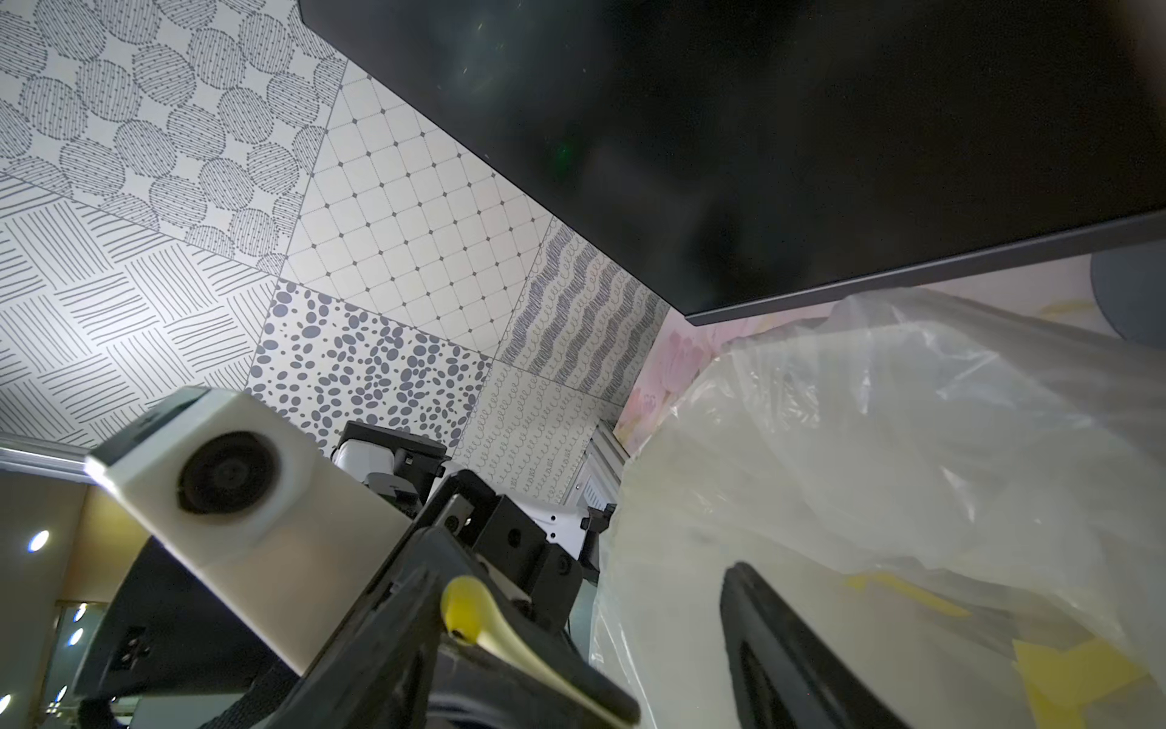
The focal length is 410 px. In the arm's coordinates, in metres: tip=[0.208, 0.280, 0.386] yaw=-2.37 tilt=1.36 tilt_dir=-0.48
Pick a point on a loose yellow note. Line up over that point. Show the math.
Loose yellow note: pixel (469, 608)
Spot straight below the gripper: (1052, 684)
Error right in the picture ≈ -0.018 m
Error up in the picture ≈ -0.002 m
Picture right, in the arm's axes = (cos(yaw), sin(yaw)) = (cos(-2.37), sin(-2.37)) = (-0.717, -0.697)
Picture up, in the arm's axes = (-sin(yaw), cos(yaw)) = (0.697, -0.717)
Move = error right · picture right + error up · picture up = -0.018 · (-0.717, -0.697) + (-0.002) · (0.697, -0.717) = (0.012, 0.014) m
Target = tip + move = (0.208, 0.280) + (0.012, 0.014) = (0.220, 0.294) m
Distance to move = √(0.012² + 0.014²) = 0.018 m
Lined up to begin with (within 0.02 m)? 0.018 < 0.02, so yes
